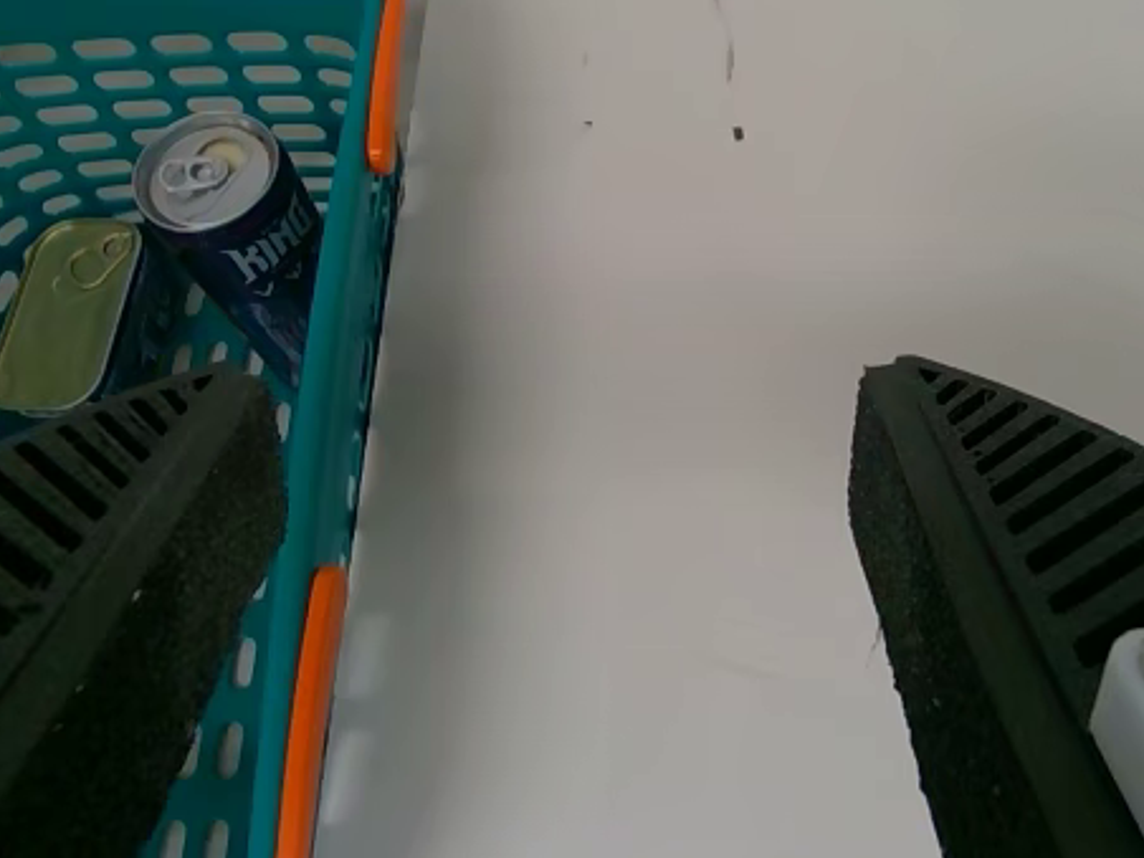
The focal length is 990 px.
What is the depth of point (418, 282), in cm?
35.8
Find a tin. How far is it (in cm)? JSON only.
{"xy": [89, 320], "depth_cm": 46.1}
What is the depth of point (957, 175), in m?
0.37
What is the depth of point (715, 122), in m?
0.39
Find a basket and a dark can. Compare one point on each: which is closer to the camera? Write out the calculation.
Basket: at (1, 74), depth ≈ 42.9 cm
Dark can: at (218, 188), depth ≈ 36.3 cm
Depths: 36.3 < 42.9
Closer to the camera: dark can
